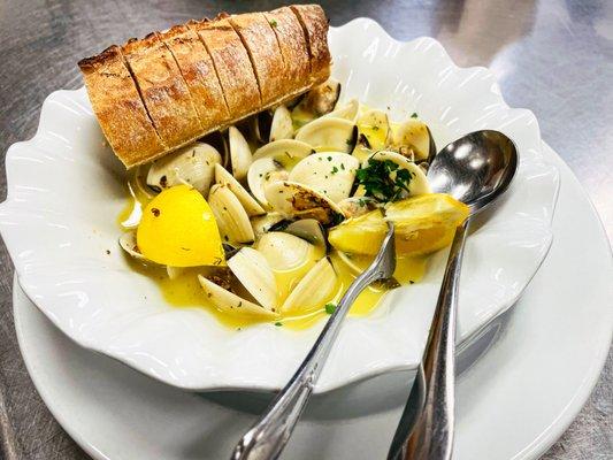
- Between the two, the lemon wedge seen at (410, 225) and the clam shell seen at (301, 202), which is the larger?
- the lemon wedge
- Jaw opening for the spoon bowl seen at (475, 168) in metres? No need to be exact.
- 0.05 m
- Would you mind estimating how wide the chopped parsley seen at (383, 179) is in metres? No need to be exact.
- 0.03 m
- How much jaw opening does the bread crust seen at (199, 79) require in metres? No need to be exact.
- 0.06 m
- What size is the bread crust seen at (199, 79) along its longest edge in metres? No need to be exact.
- 0.13 m
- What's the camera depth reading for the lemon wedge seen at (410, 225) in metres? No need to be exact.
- 0.45 m
